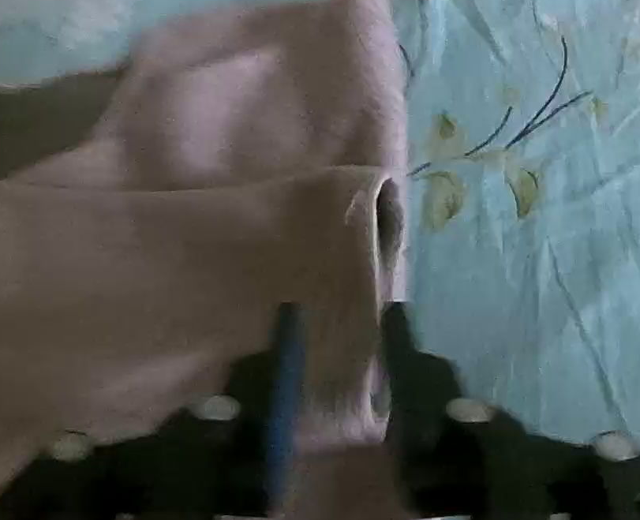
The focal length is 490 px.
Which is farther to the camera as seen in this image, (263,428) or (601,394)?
(601,394)

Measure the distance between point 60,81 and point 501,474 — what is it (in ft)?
1.238

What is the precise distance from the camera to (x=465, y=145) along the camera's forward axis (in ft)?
0.687

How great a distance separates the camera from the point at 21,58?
348 mm

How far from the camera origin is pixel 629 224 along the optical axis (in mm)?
170

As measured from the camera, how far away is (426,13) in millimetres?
250

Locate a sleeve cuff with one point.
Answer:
[383, 218]

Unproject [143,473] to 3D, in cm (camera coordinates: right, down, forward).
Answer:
(-2.7, 3.4, 6.8)

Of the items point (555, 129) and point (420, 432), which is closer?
point (420, 432)

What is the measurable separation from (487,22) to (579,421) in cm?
20.6

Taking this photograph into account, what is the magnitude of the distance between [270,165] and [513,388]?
13.6 cm

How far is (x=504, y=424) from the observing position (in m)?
0.076

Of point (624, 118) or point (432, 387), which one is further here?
point (624, 118)

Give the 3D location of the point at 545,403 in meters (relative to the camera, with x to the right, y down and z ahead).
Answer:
(0.079, 0.053, 0.157)

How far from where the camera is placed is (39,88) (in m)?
0.323

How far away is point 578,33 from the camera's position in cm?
21.4

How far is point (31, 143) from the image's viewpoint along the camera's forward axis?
30.0cm

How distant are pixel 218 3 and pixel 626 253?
0.301m
